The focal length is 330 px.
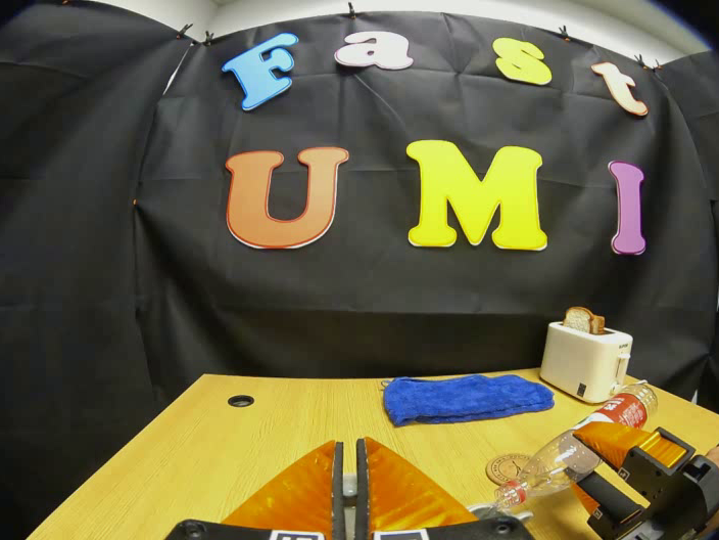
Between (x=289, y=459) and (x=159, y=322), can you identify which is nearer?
(x=289, y=459)

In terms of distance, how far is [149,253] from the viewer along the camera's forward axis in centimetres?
71.1

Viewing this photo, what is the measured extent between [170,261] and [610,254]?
1.131 meters

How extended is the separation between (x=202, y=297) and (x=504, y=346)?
0.727 metres

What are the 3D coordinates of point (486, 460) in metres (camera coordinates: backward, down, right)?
(-0.365, 0.302, 0.186)

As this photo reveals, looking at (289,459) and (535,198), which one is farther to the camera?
(535,198)

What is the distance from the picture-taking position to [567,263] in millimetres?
678

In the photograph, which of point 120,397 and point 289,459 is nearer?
point 289,459

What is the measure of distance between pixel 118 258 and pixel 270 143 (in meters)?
0.495

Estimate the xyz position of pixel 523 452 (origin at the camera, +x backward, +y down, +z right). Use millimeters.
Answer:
(-372, 301, 252)

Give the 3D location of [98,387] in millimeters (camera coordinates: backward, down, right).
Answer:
(-527, 282, -607)

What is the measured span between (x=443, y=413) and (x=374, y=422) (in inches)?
4.75

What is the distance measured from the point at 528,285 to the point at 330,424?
21.67 inches

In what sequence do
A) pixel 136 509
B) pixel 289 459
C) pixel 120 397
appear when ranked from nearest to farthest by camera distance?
pixel 136 509
pixel 289 459
pixel 120 397

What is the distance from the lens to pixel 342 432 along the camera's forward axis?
45.9 centimetres

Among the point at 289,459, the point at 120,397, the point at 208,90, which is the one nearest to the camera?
the point at 289,459

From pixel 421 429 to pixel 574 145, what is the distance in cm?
87.9

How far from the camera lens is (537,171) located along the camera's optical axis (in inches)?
27.37

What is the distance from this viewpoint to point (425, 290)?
2.286 ft

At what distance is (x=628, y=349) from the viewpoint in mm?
479

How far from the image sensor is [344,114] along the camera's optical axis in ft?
2.478

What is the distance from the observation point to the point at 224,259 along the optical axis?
0.713 meters

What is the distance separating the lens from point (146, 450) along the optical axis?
32.1 cm
